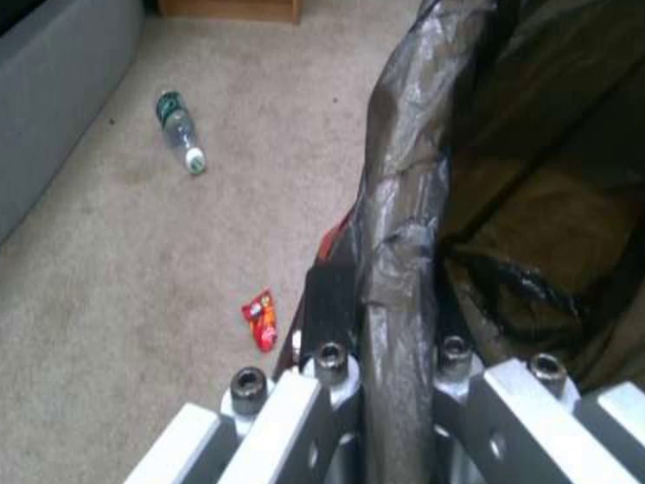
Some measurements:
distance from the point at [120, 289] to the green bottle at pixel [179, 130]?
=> Around 28.2 cm.
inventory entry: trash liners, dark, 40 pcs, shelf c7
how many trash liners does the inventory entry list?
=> 40 pcs
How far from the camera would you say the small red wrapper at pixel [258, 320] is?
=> Around 58.7 cm.
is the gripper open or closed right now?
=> it's not fully shut, since there's a plastic-covered rim between its jaws.
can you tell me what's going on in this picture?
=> a gripper is at the rim of a container lined with a dark plastic bag, with a bottle and a small red wrapper lying on the beige carpet nearby.
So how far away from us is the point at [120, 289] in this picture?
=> Around 62.1 cm.
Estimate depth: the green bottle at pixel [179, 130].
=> Around 80.8 cm.
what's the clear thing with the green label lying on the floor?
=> it's a plastic bottle with a white cap.
